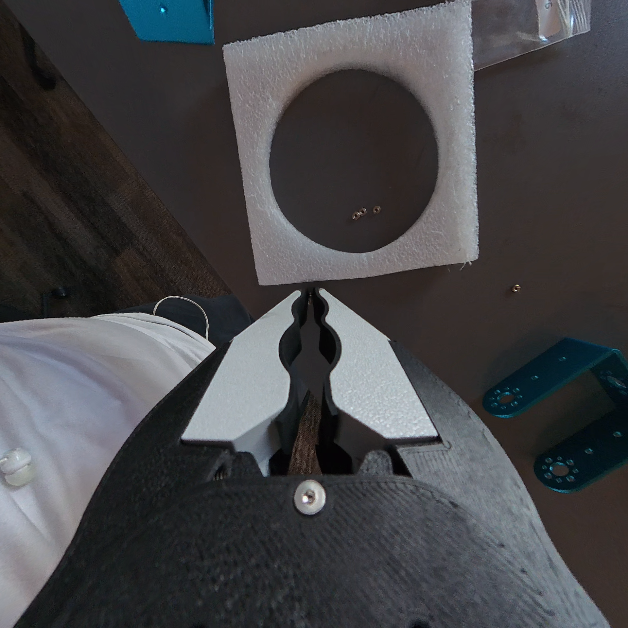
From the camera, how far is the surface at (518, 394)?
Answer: 14.1cm
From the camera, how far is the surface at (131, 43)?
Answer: 14.0cm
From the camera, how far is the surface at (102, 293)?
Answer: 129.1cm
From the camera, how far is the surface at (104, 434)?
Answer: 18.8cm
